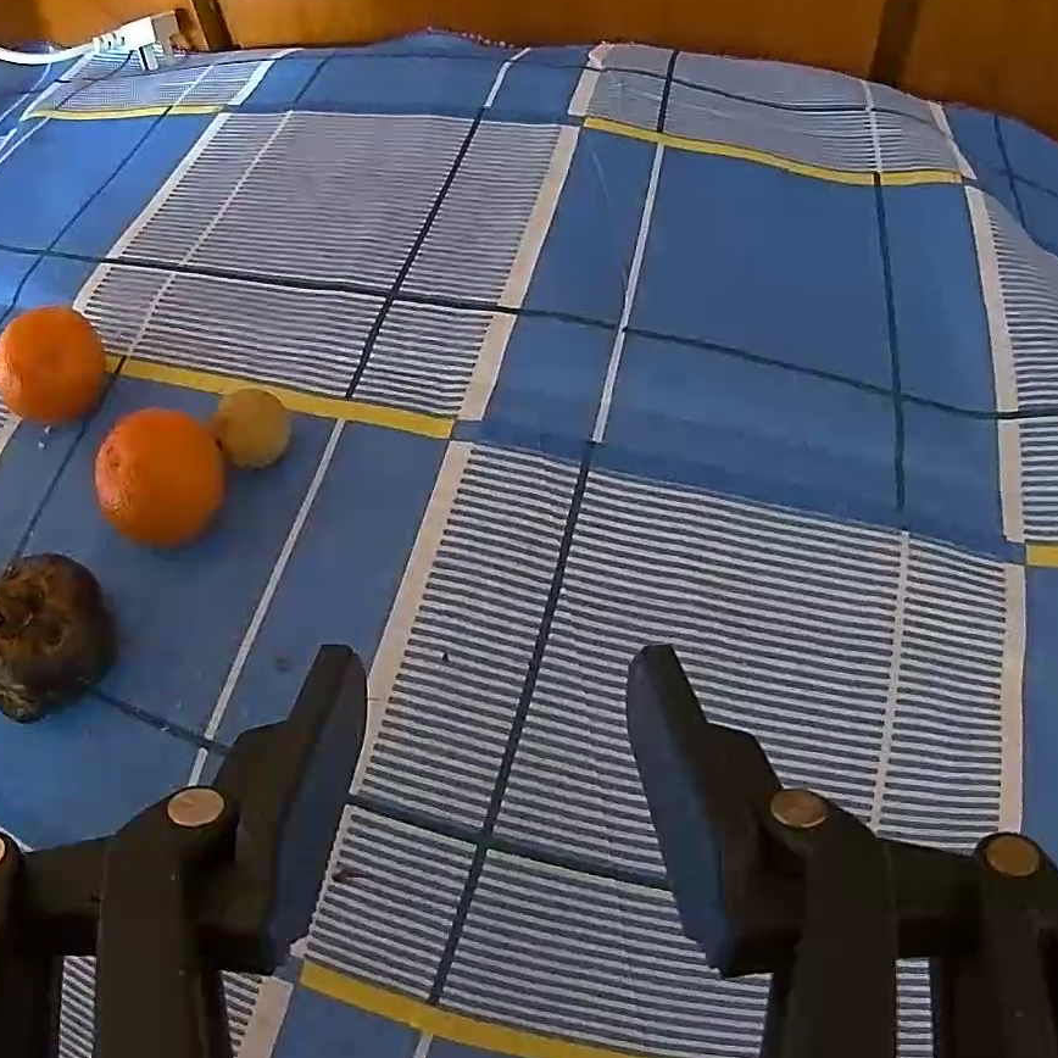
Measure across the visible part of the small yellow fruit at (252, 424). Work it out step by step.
Real size ≈ 2.4 cm
Opposite edges: (233, 393), (275, 462)
Size in the image = √((275 − 233)² + (462 − 393)²) = 81 px
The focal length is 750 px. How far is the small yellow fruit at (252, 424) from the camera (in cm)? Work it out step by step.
Depth = focal length × real size ÷ size in the image = 750 × 2.4 ÷ 81 = 22.2 cm
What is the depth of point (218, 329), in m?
0.250
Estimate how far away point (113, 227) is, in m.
0.287
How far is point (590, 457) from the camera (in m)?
0.212
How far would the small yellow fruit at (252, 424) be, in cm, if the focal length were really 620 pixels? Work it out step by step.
Depth = focal length × real size ÷ size in the image = 620 × 2.4 ÷ 81 = 18.4 cm
